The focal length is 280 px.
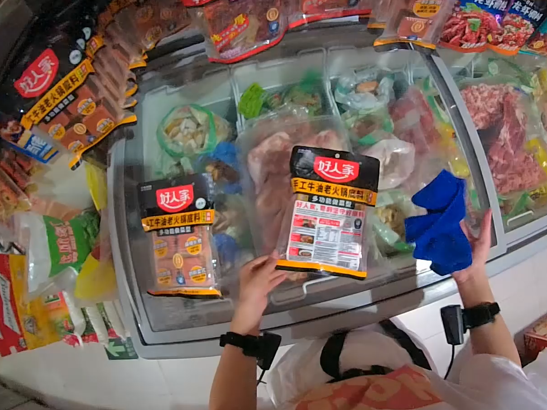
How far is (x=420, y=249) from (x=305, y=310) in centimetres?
27.2

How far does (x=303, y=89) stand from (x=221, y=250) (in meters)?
0.549

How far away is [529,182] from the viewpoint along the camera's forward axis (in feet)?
1.964

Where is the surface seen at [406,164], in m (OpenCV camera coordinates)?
(0.367, -0.115, 0.706)

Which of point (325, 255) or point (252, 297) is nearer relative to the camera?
point (252, 297)

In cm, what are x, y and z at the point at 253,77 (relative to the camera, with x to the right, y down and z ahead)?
(-7.6, -38.1, 78.0)

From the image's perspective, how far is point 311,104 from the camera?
838 millimetres

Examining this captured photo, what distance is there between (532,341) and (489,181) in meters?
1.430

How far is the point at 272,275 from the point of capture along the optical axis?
0.531 meters

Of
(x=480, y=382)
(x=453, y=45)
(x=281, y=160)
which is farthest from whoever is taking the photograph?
(x=281, y=160)

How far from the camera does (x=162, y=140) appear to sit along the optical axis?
2.581ft

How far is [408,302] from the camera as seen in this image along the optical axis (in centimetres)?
50.7

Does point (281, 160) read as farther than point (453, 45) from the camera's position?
Yes

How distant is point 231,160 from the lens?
0.751m

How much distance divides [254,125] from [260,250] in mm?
333

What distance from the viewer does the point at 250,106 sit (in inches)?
33.61

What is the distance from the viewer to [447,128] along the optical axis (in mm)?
697

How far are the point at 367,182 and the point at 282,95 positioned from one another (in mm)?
469

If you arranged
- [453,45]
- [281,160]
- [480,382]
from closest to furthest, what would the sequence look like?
[480,382] < [453,45] < [281,160]

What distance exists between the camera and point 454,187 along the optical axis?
36.4 centimetres

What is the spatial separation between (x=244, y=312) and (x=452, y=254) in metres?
0.352

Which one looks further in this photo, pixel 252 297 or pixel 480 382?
pixel 252 297

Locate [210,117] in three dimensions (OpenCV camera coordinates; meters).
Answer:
(-0.188, -0.245, 0.755)
